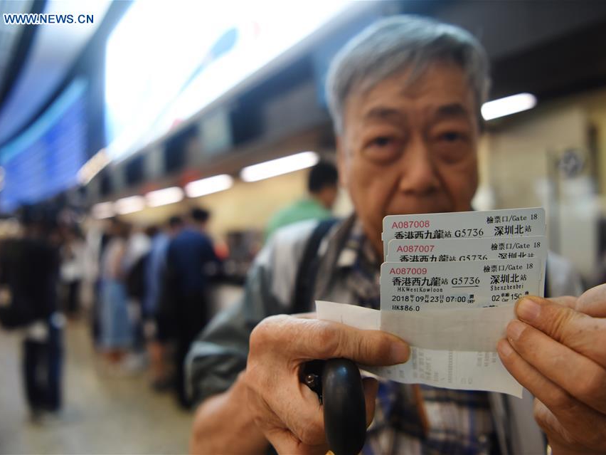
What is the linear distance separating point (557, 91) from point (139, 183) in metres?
2.56

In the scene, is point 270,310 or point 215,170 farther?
point 215,170

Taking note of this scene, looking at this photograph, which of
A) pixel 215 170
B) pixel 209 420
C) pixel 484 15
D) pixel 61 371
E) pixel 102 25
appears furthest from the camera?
pixel 215 170

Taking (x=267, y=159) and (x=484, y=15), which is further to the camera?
(x=267, y=159)

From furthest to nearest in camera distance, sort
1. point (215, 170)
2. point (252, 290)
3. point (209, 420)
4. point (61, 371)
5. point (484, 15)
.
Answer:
1. point (215, 170)
2. point (61, 371)
3. point (484, 15)
4. point (252, 290)
5. point (209, 420)

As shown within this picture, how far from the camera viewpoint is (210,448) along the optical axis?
62cm

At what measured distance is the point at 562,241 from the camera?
8.44ft

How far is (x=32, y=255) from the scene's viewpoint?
234 cm

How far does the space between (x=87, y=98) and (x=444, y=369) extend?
728 millimetres

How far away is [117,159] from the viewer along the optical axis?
754mm

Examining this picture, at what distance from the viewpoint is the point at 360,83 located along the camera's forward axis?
0.63 meters

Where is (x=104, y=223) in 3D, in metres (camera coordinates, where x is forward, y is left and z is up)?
(3.75, 1.94, 0.04)

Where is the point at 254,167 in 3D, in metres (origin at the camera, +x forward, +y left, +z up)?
(4.33, 0.55, 0.68)

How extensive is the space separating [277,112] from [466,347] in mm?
2408

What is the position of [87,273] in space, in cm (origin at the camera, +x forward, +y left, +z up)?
(431, 243, -52)

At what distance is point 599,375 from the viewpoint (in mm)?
338

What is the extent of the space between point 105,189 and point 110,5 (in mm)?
523

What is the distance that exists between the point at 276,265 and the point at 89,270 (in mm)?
4151

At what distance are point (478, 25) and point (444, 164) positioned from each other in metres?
1.30

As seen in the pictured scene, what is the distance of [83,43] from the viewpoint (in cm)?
55

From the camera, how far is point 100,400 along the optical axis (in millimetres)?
2323

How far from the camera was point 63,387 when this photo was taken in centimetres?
274

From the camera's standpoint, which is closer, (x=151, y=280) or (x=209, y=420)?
(x=209, y=420)
